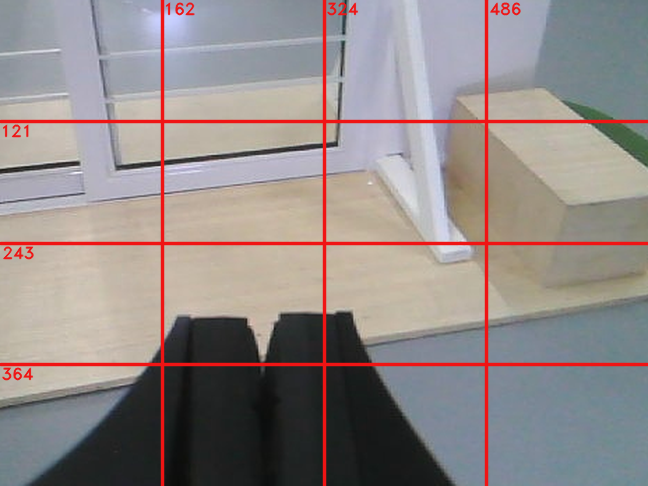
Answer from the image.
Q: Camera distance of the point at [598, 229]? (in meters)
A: 1.43 m
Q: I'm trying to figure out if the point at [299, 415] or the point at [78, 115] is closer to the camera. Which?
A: the point at [299, 415]
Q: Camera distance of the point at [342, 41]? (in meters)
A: 1.60 m
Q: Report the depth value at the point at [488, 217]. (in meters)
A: 1.67 m
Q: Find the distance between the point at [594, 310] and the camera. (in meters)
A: 1.48 m
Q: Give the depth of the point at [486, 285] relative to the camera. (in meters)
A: 1.49 m
